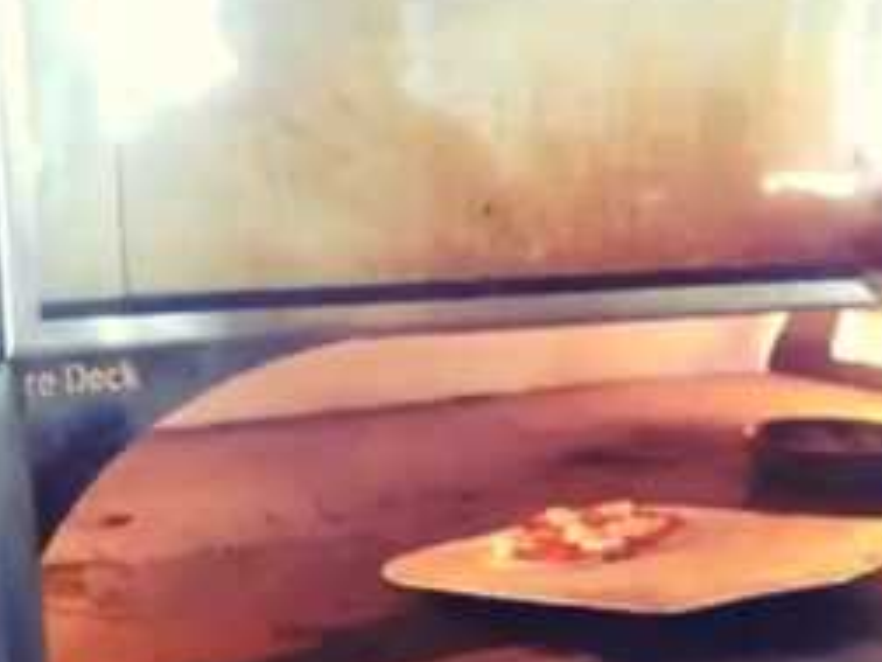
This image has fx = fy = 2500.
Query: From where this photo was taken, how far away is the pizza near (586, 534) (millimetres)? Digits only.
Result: 2601
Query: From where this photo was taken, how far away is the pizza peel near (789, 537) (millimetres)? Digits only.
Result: 2630
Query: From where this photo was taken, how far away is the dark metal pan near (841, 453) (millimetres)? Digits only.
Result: 2874
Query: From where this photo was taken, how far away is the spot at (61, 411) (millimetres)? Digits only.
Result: 2122
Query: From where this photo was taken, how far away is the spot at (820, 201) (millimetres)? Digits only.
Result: 2548
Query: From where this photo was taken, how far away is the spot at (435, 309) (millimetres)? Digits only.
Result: 2278
